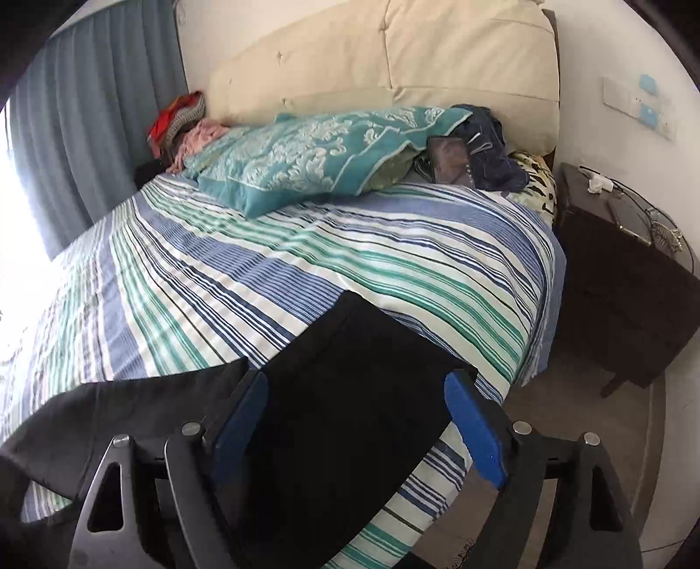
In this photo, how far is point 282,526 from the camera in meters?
0.11

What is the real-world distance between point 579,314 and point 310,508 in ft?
1.98

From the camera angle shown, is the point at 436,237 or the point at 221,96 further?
the point at 221,96

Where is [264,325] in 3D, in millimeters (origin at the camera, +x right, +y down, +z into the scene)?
(-84, 22, 243)

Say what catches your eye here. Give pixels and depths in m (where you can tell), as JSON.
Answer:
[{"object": "cream headboard", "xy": [394, 57]}, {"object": "big bed", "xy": [394, 272], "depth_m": 0.263}, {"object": "dark nightstand", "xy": [626, 280]}, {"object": "teal pillow", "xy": [306, 162], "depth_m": 0.365}]

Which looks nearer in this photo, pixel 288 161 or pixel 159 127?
pixel 288 161

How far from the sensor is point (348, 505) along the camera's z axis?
0.413ft

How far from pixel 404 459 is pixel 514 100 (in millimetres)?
677

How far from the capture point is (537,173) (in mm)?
416

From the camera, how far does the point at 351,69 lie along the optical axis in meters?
0.54

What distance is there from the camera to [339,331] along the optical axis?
0.20 meters

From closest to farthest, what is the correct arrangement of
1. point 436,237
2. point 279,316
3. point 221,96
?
point 279,316
point 436,237
point 221,96

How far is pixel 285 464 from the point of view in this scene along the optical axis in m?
0.14

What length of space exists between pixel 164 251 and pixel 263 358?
41.7 cm

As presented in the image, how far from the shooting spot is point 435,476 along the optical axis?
0.14 metres

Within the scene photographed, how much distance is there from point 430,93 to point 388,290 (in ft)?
1.87

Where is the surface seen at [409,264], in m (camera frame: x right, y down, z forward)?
(0.055, -0.037, 0.263)

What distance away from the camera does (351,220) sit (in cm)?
36.4
